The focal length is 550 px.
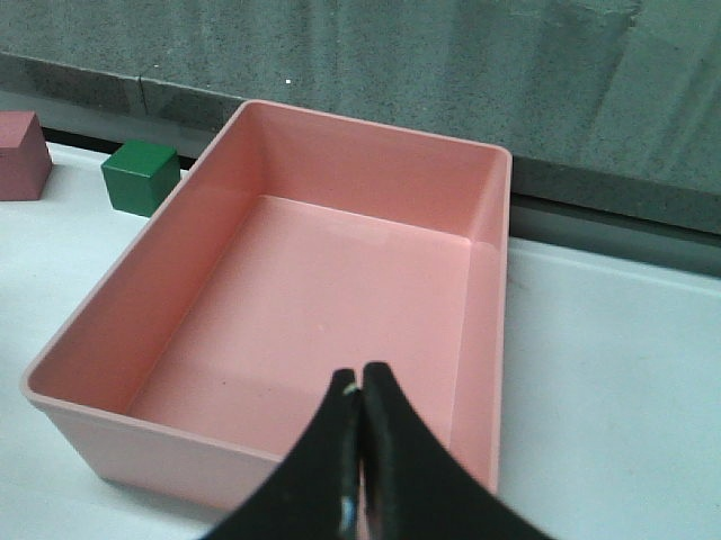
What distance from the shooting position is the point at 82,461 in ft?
1.165

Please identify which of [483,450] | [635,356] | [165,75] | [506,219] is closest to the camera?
[483,450]

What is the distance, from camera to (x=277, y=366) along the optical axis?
1.352 ft

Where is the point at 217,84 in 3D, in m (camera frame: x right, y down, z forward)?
(-0.132, -0.163, 0.529)

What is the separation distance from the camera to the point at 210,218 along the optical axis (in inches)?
17.85

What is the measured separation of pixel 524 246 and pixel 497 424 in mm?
291

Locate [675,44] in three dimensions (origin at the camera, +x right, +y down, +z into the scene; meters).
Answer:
(0.419, -0.280, 0.736)

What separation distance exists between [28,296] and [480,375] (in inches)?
14.06

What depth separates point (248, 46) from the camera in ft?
1.960

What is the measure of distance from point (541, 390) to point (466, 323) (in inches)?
2.94

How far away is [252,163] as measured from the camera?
0.524 meters

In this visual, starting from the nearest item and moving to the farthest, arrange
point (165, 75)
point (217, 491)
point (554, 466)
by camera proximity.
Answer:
point (217, 491), point (554, 466), point (165, 75)

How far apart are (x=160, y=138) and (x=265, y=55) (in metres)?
0.139

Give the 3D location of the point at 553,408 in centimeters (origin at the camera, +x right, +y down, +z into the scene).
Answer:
(14.7, 11.4, 41.7)

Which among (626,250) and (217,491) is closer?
(217,491)

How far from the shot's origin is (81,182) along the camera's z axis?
1.823 ft

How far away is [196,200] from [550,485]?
32.2cm

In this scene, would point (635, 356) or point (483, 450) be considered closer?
point (483, 450)

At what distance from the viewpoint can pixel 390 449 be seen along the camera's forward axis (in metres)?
0.080

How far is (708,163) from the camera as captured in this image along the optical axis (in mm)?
509

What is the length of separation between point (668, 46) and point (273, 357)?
26.00 inches

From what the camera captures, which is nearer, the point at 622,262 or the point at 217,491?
the point at 217,491

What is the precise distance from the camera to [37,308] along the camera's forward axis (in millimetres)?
441
